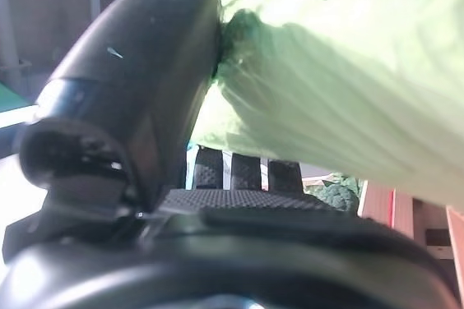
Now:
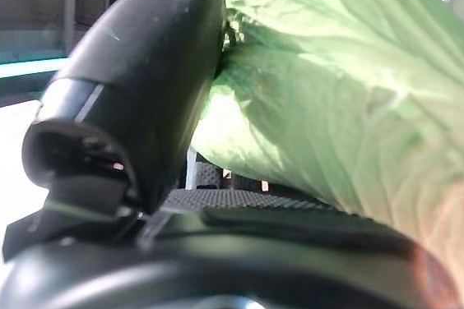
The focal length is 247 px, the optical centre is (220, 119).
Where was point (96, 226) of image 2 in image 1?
on the gripper
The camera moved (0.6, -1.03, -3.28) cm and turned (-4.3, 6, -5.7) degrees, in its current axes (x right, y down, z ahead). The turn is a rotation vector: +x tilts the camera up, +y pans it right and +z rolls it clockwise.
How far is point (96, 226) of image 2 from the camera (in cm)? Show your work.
Match in image 1: it moves with the camera, so can't triangulate
Estimated depth ≈ 5.0 cm
